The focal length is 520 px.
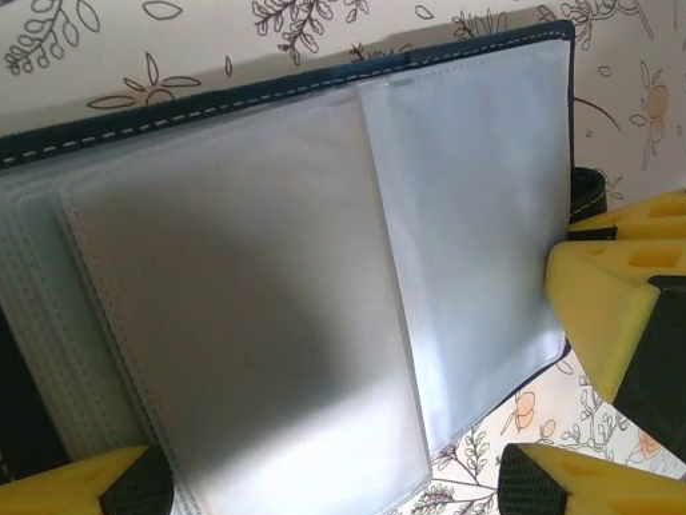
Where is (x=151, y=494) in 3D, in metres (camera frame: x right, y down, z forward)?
(-0.032, 0.039, 0.083)

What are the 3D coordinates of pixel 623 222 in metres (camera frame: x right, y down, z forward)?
(0.077, -0.010, 0.146)

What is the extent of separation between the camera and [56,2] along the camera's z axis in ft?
0.265

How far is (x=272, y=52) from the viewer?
0.103m

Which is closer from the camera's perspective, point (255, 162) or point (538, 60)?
point (255, 162)

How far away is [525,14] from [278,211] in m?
0.095

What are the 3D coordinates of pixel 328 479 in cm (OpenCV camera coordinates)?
(-0.3, 5.0, 11.4)

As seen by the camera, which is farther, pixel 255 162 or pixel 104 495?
pixel 255 162

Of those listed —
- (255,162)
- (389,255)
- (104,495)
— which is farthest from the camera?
(389,255)

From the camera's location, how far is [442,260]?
0.409 ft

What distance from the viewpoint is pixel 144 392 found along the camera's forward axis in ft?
0.288

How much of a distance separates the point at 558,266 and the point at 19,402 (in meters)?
0.129

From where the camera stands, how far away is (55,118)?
0.083 meters

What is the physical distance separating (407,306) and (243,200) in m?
0.047

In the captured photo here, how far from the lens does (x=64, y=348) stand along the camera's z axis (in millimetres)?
83

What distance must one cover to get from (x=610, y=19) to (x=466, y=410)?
126 millimetres

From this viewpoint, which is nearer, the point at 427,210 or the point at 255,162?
the point at 255,162

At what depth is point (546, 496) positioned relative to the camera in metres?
0.075

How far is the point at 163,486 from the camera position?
89 mm

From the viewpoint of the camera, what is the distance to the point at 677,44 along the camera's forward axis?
188 millimetres

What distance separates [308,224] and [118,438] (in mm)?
52

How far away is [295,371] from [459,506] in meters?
0.093

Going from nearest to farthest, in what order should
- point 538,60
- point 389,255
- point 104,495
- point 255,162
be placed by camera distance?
point 104,495 → point 255,162 → point 389,255 → point 538,60
